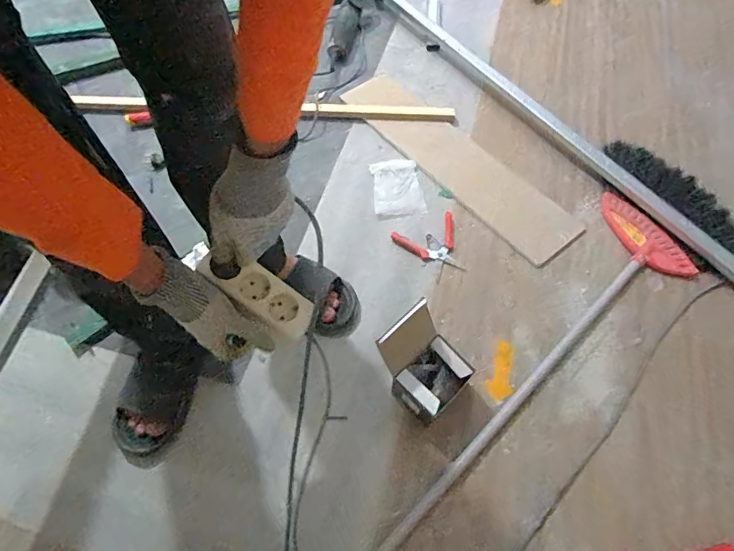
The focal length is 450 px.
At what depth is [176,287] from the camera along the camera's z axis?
19.12 inches

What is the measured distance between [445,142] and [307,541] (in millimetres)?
934

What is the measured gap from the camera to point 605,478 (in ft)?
2.489

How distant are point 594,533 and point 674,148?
1019 millimetres

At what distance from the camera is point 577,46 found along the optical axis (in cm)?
140.5

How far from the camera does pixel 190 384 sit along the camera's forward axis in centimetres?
84.2

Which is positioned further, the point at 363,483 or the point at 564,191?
the point at 564,191

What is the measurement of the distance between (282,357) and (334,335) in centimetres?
11.0

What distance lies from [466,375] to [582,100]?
3.064 ft

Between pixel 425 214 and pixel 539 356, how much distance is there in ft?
1.279

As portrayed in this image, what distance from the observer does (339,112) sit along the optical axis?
121.0 centimetres

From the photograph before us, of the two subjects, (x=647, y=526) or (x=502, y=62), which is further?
(x=502, y=62)

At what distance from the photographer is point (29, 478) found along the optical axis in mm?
788

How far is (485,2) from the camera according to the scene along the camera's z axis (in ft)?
4.997

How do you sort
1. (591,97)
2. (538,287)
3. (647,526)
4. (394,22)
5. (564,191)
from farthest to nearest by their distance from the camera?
(394,22) → (591,97) → (564,191) → (538,287) → (647,526)

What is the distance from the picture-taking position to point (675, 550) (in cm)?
69.3

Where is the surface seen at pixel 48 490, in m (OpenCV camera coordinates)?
(-0.554, 0.374, 0.787)

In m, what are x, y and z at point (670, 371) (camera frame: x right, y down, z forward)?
(0.571, 0.181, 0.853)

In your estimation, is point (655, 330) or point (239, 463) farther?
point (655, 330)

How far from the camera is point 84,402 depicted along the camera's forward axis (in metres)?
0.856

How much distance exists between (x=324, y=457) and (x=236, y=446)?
161 millimetres

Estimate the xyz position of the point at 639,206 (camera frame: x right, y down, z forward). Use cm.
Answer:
(60.1, -15.2, 99.7)

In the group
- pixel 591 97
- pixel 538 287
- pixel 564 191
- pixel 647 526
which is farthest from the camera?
pixel 591 97
